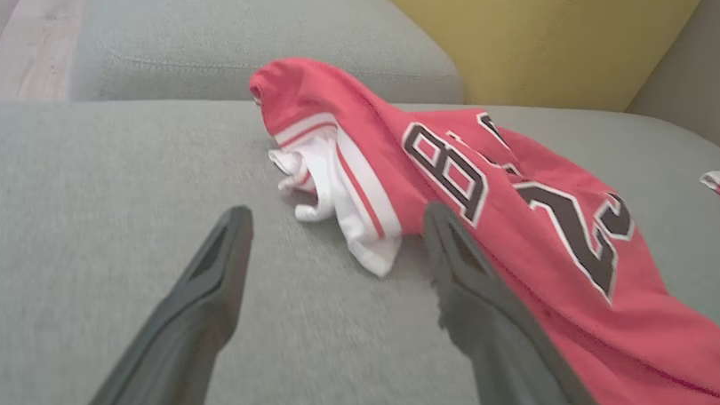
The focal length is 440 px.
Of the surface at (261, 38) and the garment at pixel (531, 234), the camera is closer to the garment at pixel (531, 234).
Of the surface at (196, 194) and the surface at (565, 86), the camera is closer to the surface at (196, 194).
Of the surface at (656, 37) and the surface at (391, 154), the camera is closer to the surface at (391, 154).
